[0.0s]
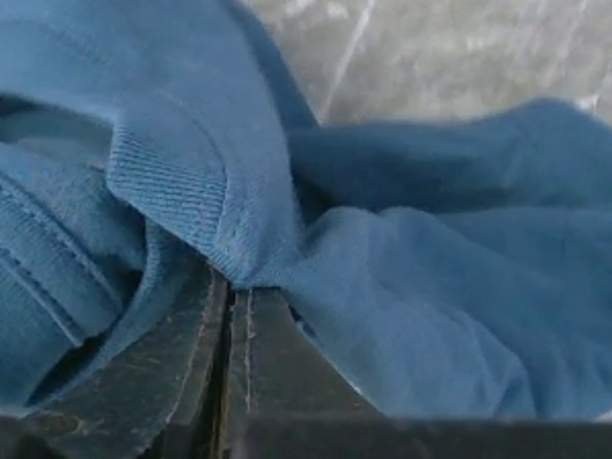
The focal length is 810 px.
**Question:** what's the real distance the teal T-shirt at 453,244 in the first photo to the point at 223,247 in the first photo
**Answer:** Roughly 141 mm in a straight line.

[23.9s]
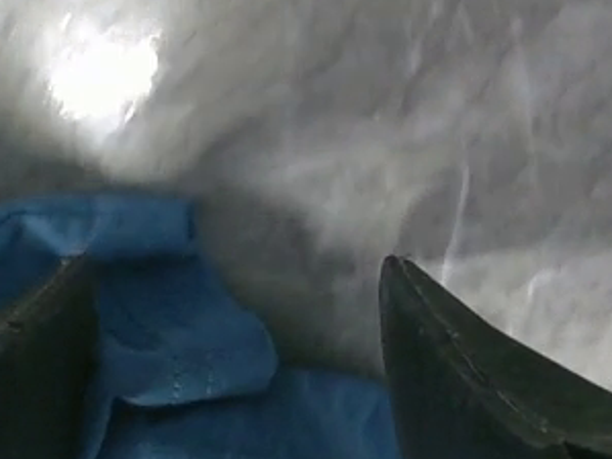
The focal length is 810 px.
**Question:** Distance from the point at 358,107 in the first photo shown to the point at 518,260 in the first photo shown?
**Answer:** 102 mm

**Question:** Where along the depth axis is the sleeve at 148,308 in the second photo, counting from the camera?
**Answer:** The sleeve at 148,308 in the second photo sits about 160 mm away.

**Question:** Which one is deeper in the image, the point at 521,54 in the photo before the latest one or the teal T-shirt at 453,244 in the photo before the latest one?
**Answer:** The point at 521,54 in the photo before the latest one is more distant.

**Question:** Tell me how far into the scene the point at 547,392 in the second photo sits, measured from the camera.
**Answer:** Depth: 88 mm.

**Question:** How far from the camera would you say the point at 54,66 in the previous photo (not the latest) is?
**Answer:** Its depth is about 153 mm.

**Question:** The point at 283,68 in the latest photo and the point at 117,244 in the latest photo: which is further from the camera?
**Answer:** The point at 117,244 in the latest photo is more distant.

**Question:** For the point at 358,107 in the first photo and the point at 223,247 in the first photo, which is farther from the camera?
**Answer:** The point at 358,107 in the first photo is further.

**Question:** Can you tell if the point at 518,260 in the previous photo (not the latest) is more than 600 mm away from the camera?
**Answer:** No.

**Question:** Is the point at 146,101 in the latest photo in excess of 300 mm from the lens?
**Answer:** No.

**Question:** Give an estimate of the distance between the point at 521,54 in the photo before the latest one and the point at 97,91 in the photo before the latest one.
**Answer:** ~224 mm

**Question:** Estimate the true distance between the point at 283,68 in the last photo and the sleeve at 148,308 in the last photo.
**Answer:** 56 mm or so.

